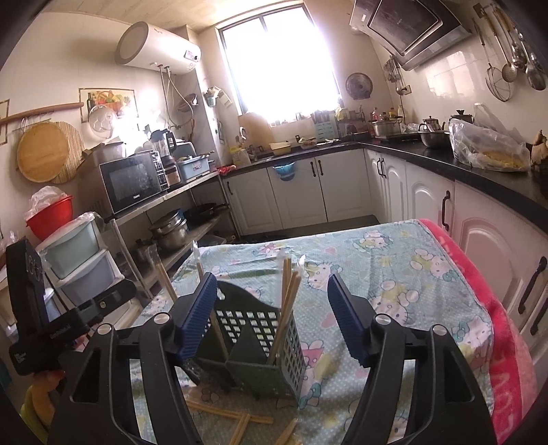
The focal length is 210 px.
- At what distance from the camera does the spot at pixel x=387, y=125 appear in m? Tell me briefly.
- Approximately 1.26 metres.
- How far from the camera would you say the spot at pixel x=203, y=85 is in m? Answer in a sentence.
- That's 1.81 metres.
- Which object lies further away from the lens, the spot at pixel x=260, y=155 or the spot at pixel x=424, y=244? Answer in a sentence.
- The spot at pixel x=260, y=155 is more distant.
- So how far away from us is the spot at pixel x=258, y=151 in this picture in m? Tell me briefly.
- About 2.15 metres.
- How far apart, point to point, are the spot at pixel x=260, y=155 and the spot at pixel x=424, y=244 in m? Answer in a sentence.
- My estimate is 1.96 metres.
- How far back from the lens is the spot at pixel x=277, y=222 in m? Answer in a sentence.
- I'd estimate 1.92 metres.
